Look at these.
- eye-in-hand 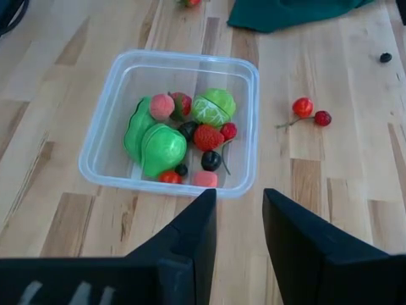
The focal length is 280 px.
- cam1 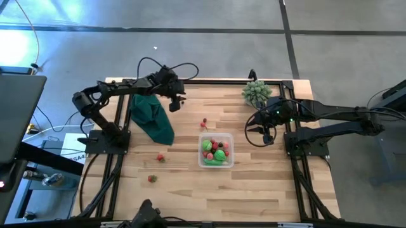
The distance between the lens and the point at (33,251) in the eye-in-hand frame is 0.300 m.
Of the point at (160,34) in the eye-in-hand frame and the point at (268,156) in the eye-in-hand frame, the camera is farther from the point at (160,34) in the eye-in-hand frame.
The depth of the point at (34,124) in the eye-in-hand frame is 0.375 m.
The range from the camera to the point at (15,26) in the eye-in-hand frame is 0.466 m.
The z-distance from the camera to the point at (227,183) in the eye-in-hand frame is 0.329 m.
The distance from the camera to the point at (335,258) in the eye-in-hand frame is 0.055 m.
